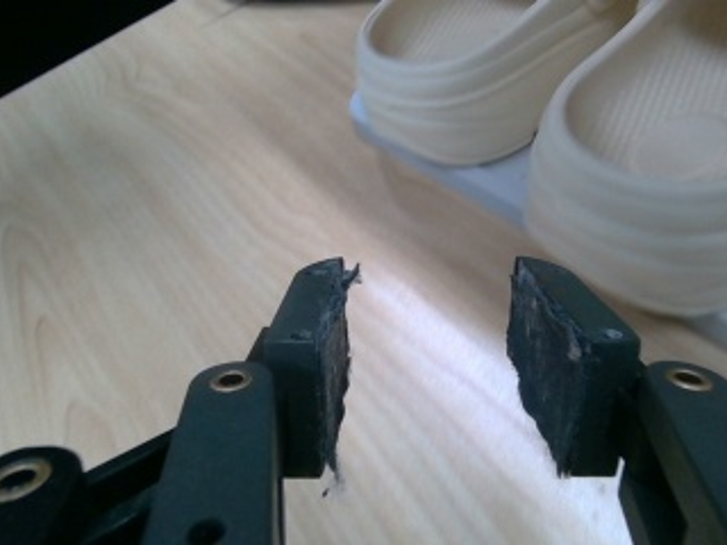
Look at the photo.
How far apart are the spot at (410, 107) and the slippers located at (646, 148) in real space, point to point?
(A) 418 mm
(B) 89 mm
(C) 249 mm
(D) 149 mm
B
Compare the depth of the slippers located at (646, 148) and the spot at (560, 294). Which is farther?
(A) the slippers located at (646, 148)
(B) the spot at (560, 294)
A
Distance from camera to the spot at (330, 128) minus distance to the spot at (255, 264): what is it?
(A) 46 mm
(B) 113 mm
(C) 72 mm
A
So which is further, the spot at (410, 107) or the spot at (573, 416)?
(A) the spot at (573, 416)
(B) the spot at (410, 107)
B
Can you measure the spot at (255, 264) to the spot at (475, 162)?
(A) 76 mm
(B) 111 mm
B
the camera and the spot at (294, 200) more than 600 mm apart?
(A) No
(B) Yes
A
